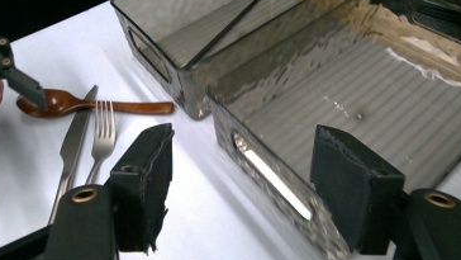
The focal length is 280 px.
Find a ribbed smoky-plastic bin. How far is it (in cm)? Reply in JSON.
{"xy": [374, 75], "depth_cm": 30.5}
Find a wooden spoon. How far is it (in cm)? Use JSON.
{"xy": [63, 103], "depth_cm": 31.3}
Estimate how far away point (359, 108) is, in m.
0.282
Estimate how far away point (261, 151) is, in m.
0.188
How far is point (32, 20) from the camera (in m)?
0.554
